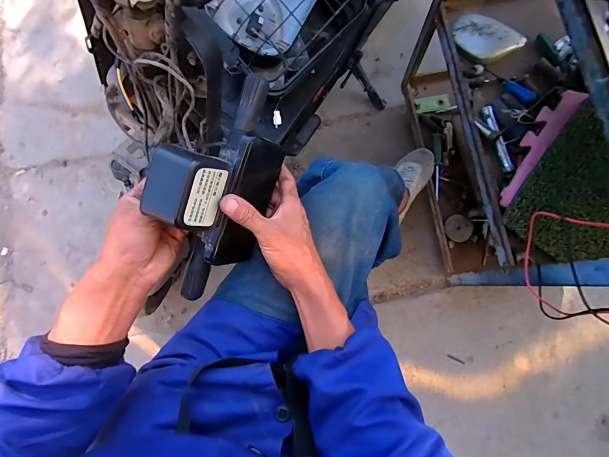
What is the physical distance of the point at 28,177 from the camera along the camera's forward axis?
114.2cm

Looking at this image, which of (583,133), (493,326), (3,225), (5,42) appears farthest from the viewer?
(5,42)

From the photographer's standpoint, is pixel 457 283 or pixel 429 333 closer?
pixel 457 283

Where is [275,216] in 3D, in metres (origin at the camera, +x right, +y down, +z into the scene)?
(-0.033, -0.014, 0.385)

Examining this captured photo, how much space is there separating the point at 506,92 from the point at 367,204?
0.51m

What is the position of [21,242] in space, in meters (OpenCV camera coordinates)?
(-0.932, 0.047, 1.104)

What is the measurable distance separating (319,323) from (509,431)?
0.89 m

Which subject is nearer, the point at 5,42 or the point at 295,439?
the point at 295,439

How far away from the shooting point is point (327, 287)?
37.1cm

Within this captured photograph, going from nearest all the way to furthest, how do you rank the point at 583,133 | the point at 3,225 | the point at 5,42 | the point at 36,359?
the point at 36,359
the point at 583,133
the point at 3,225
the point at 5,42

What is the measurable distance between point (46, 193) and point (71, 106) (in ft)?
1.04

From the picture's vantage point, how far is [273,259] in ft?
1.20

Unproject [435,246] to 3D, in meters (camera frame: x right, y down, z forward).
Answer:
(0.391, 0.055, 1.004)

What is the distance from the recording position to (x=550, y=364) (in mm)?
918

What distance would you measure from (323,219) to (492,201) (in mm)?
396

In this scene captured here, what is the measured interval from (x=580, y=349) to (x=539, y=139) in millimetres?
644

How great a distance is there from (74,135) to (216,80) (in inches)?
40.36

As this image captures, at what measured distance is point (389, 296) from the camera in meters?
1.00

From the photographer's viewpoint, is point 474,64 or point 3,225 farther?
point 3,225

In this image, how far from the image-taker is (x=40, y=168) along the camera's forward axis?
1.15 m

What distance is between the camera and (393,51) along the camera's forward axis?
114.7 centimetres

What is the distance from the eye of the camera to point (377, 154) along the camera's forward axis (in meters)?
1.10

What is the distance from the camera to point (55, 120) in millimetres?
1164
